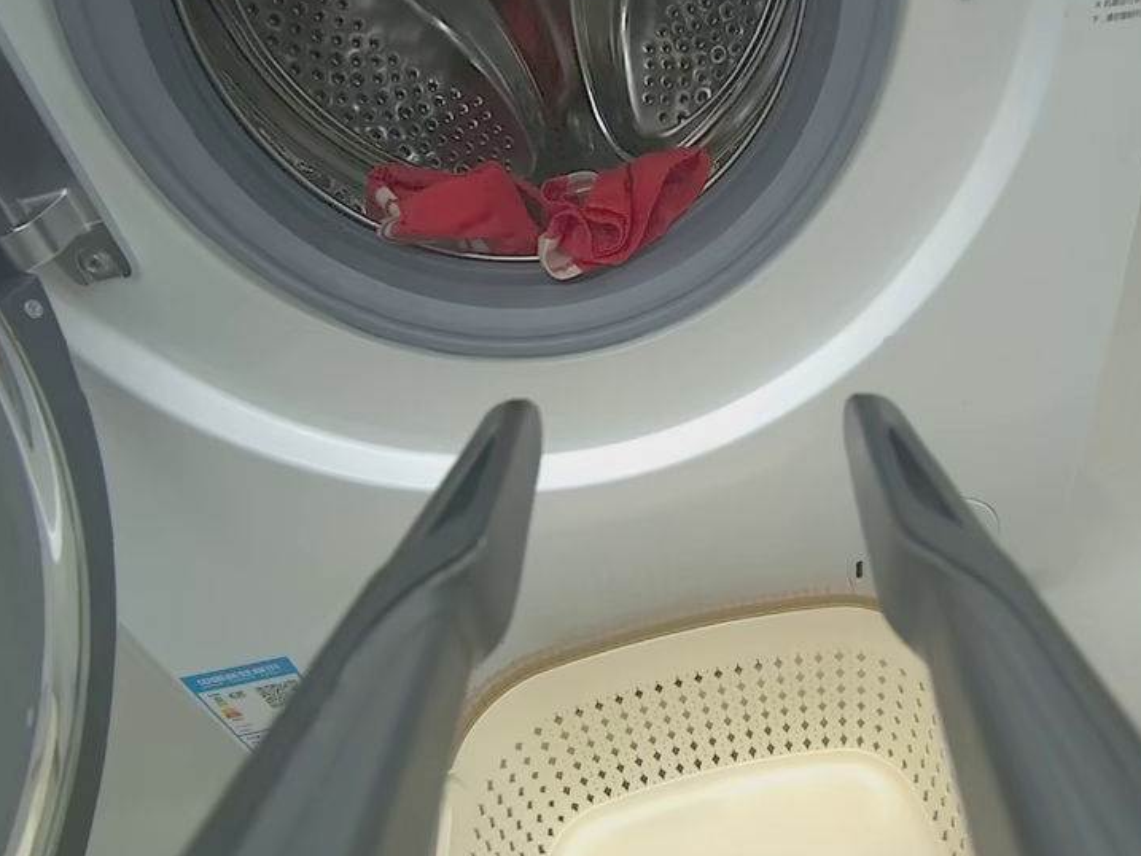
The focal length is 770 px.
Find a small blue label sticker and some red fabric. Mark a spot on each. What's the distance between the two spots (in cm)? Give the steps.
Small blue label sticker: at (244, 692), depth ~ 45.7 cm
Red fabric: at (611, 207), depth ~ 41.8 cm
Difference across the image ~ 36.1 cm
Depth difference = 45.7 - 41.8 = 3.9 cm
Straight-line distance = sqrt(difference across the image**2 + depth difference**2) = sqrt(36.1**2 + 3.9**2) = 36.3 cm
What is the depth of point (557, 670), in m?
0.427
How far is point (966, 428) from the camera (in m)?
0.452
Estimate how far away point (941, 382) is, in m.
0.426
